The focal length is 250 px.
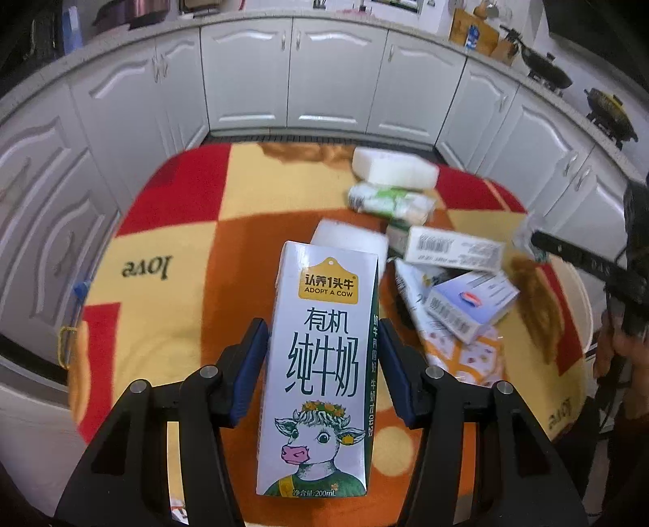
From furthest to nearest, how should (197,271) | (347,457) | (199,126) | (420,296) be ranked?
(199,126) > (197,271) > (420,296) > (347,457)

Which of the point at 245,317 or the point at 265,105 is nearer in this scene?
the point at 245,317

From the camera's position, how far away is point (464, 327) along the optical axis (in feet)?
0.453

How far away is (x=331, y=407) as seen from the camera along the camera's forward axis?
0.085 meters

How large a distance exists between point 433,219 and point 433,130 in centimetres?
138.9

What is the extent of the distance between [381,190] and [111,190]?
2.255 feet

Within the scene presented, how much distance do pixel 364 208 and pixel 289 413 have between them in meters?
0.185

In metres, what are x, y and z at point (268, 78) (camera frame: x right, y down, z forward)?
(-0.278, -0.936, 0.989)

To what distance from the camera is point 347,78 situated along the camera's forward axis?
102.2 centimetres

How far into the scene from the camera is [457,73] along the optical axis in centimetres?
92.4

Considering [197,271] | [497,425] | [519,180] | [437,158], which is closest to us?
[497,425]

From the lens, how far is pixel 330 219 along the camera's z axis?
0.782 feet

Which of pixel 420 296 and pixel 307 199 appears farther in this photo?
pixel 307 199

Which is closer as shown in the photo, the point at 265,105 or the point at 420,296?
the point at 420,296

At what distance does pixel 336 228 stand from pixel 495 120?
1.157m

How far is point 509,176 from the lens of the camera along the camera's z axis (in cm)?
78.5

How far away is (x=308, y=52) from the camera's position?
884 millimetres

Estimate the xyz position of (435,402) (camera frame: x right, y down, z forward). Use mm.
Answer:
(33, 42, 61)

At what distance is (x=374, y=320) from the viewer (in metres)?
0.106

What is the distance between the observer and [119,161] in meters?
0.483

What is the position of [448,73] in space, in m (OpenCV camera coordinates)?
(0.673, -1.029, 0.935)

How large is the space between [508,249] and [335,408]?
289 millimetres

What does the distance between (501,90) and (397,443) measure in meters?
1.282
